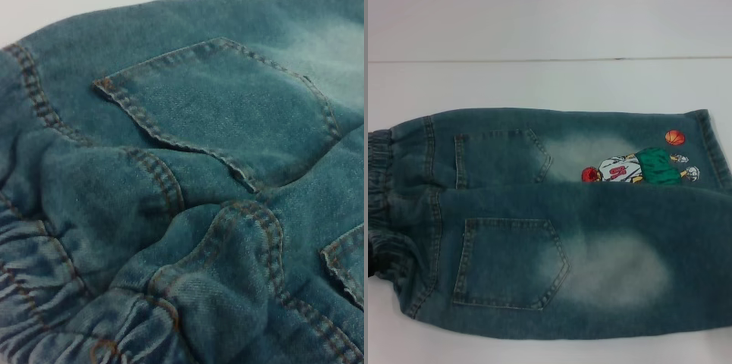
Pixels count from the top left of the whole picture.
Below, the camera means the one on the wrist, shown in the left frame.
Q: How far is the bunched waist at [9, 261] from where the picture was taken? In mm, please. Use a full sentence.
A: Seen from the camera, the bunched waist at [9, 261] lies at a depth of 231 millimetres.
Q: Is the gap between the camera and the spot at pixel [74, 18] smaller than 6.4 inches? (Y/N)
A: N.
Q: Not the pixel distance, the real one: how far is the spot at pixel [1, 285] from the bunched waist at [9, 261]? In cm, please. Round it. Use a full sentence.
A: The 3D distance between the spot at pixel [1, 285] and the bunched waist at [9, 261] comes to 1 centimetre.
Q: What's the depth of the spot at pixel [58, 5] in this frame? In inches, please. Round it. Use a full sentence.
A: The spot at pixel [58, 5] appears at a camera distance of 14 inches.
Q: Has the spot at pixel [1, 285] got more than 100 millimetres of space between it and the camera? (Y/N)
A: Y.
